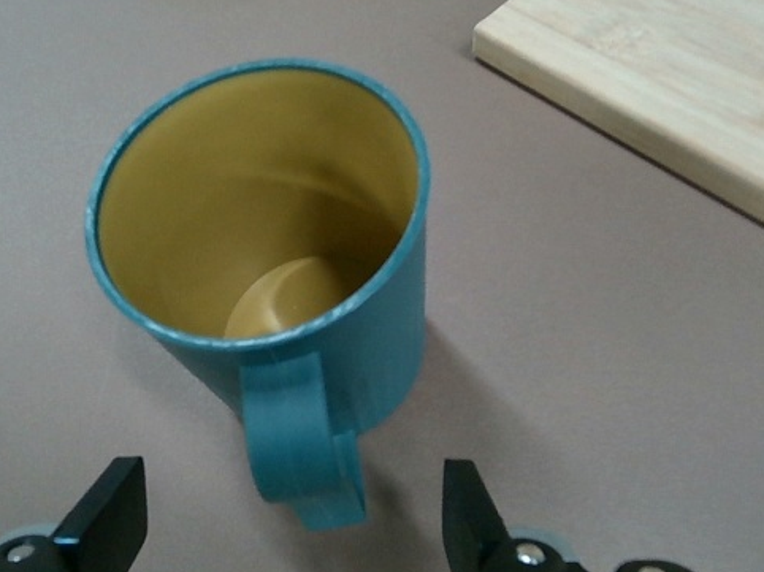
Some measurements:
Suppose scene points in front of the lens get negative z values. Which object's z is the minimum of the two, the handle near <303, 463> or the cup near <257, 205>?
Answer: the cup
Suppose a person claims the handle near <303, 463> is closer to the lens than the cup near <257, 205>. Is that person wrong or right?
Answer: right
